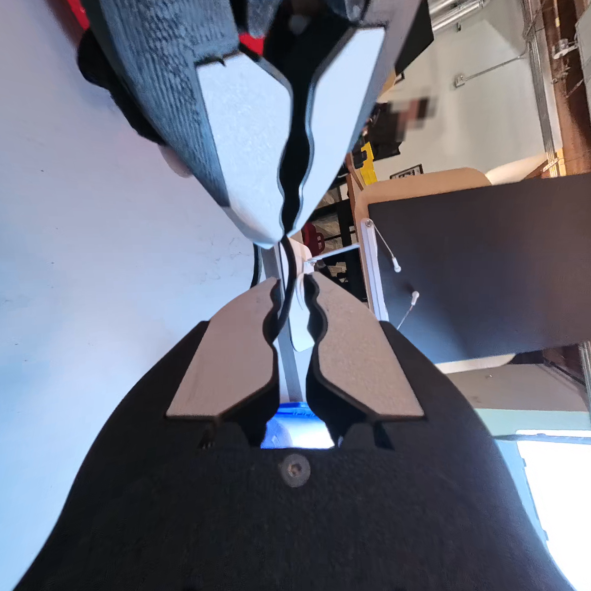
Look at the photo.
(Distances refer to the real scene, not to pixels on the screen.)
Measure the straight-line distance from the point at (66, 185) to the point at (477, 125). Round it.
The real-world distance between the point at (66, 185) and the point at (477, 125) is approximately 520 cm.

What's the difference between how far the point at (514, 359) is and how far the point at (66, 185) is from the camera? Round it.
From the viewpoint, the point at (514, 359) is farther than the point at (66, 185) by approximately 436 cm.

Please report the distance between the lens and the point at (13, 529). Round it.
In camera coordinates, the point at (13, 529) has a depth of 13 cm.

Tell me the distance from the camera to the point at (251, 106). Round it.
In this image, the depth of the point at (251, 106) is roughly 7 cm.

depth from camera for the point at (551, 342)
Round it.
Seen from the camera, the point at (551, 342) lies at a depth of 41 cm.

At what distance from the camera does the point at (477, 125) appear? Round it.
From the lens, the point at (477, 125) is about 371 cm away.

